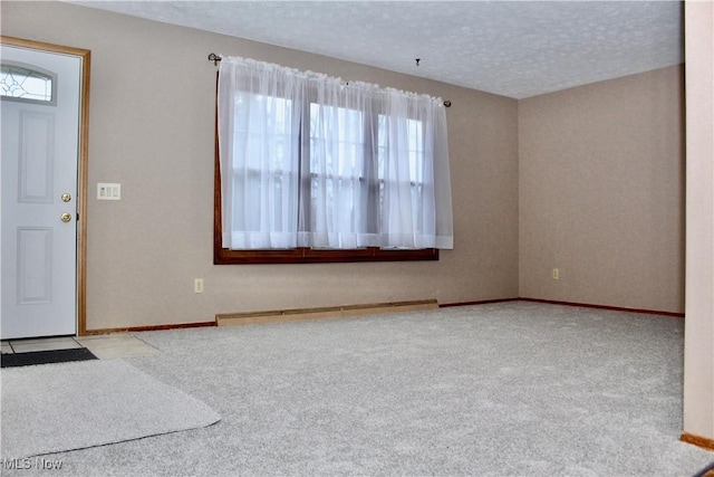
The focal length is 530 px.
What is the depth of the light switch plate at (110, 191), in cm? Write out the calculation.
Opposite edges: (96, 191), (121, 191)
True size ≈ 17.8 cm
Size in pixels = 121 - 96 = 25 px
Distance = focal length × true size / size in pixels = 530 × 17.8 / 25 = 377.4 cm
